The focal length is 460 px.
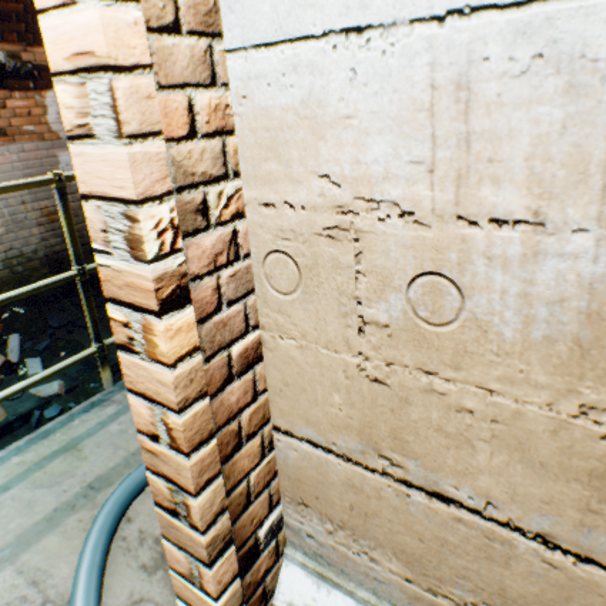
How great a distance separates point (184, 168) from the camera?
913 mm

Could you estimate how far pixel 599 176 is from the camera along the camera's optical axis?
0.65 meters

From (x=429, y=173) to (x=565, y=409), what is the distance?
1.60ft

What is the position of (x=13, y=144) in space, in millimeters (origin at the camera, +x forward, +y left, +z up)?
(4862, 3123, 1733)

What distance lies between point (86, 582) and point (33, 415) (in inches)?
117

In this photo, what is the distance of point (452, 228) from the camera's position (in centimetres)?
81

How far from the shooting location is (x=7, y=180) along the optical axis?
4.91 m

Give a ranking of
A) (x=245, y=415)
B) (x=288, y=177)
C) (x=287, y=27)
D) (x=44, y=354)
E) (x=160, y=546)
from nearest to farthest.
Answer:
(x=287, y=27)
(x=288, y=177)
(x=245, y=415)
(x=160, y=546)
(x=44, y=354)

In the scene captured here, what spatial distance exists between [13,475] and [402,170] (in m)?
2.25

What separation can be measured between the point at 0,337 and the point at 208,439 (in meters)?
4.79

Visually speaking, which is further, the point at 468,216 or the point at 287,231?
the point at 287,231

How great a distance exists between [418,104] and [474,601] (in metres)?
1.13

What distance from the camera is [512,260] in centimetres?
77

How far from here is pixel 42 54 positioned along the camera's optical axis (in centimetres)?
478

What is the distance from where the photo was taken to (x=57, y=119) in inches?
203

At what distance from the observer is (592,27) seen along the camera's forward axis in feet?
1.90

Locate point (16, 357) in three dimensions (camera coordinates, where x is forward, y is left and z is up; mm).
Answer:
(4660, 2815, -501)

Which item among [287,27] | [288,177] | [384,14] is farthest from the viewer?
[288,177]

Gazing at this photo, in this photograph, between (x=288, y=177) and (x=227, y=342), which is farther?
(x=227, y=342)

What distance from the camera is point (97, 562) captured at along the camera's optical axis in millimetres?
1668

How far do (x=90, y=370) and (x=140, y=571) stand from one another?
3.37 metres

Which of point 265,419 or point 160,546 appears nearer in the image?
point 265,419

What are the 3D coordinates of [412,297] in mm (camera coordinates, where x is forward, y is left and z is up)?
(913, -222, 16)
